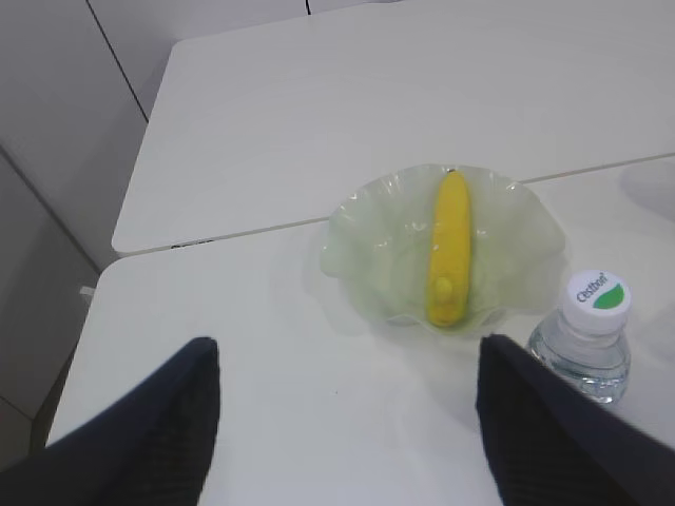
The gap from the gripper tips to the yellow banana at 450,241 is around 38.4 cm.
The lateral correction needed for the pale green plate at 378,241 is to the right.
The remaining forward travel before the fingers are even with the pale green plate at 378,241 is 40.6 cm.
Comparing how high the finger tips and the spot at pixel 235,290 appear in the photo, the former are lower.
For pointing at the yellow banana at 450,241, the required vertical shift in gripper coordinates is down.
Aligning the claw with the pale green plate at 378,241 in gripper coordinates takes 3.7 cm right and 12.4 cm down.
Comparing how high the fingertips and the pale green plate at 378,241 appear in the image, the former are lower.
